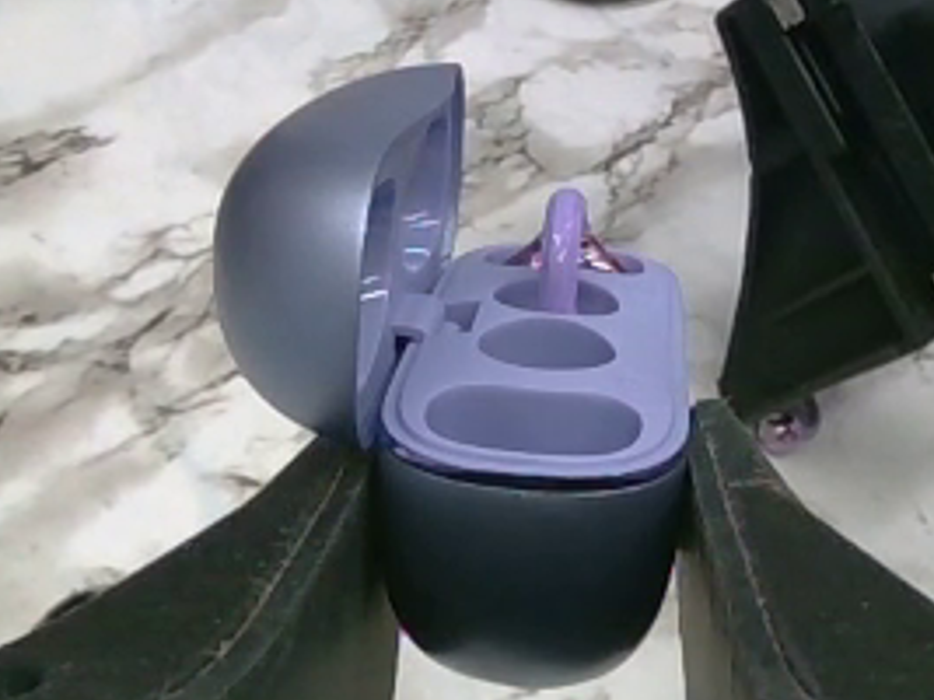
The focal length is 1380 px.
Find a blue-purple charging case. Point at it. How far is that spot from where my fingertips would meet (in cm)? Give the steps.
Where the fingertips would meet: at (541, 434), depth ≈ 14.9 cm
Blue-purple charging case: at (526, 428), depth ≈ 12.4 cm
Forward = object depth − fingertip depth = 12.4 − 14.9 = -2.5 cm
Right of the fingertips ≈ 0.0 cm
Down from the fingertips ≈ -0.4 cm
Total distance = √(forward² + right² + down²) = √((-2.5)² + 0.0² + (-0.4)²) = 2.5 cm
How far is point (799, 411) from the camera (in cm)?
41.7
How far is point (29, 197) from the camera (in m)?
0.402
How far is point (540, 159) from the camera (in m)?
0.478
